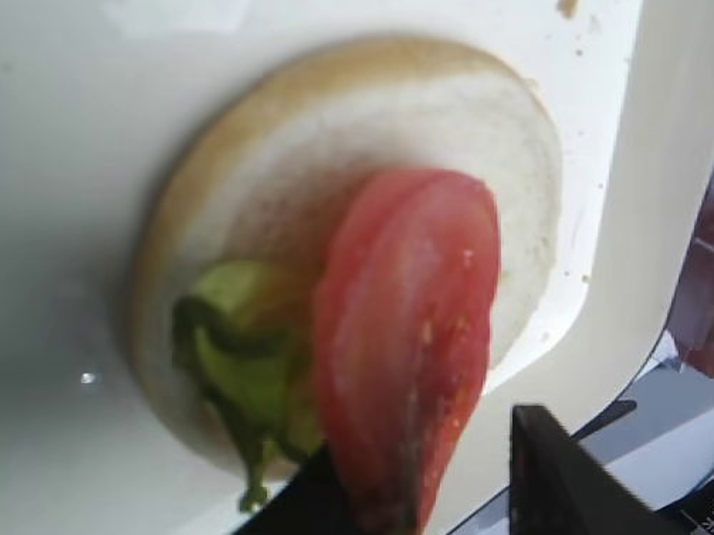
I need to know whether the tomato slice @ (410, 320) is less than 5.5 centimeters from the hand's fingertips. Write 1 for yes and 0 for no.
1

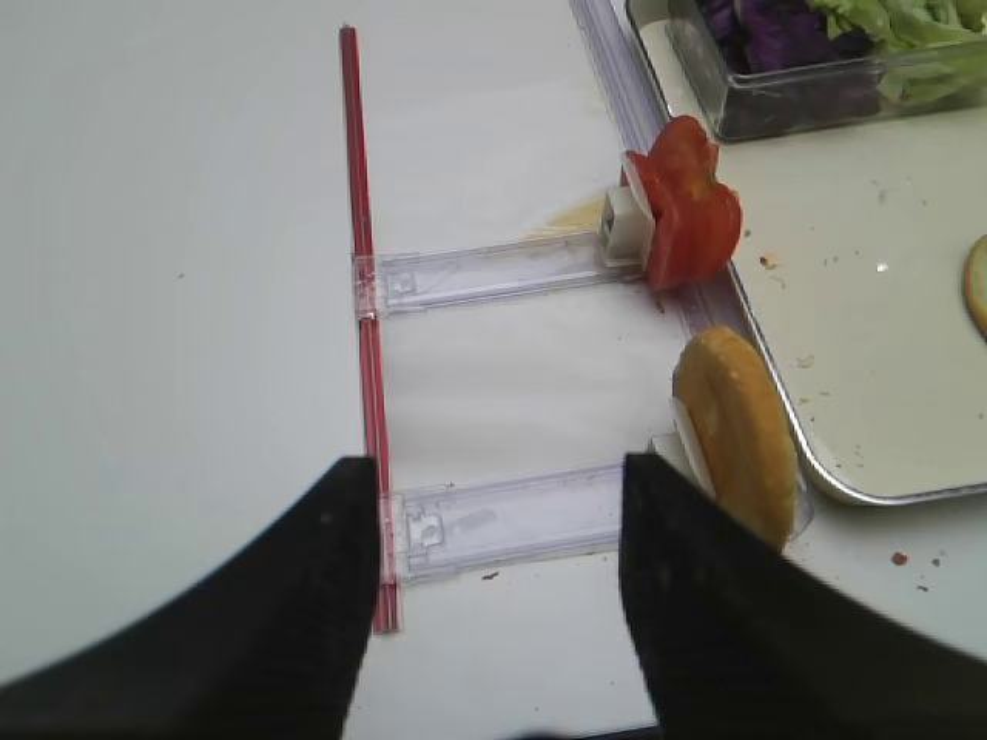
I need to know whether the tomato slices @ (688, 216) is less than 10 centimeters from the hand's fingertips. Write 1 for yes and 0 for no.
0

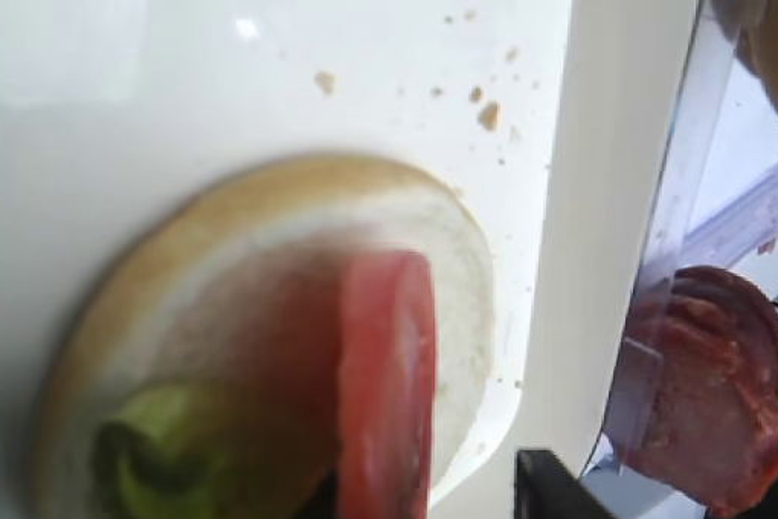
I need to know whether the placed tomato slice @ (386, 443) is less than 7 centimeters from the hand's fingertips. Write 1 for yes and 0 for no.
1

